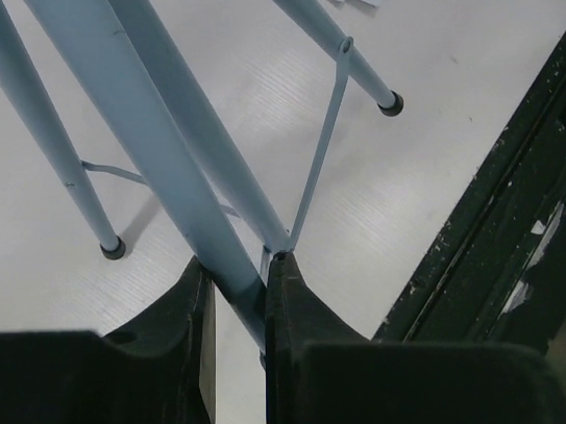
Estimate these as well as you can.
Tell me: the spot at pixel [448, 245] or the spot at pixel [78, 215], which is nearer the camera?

The spot at pixel [78, 215].

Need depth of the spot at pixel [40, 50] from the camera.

0.370 m.

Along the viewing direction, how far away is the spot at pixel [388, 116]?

0.423 m.

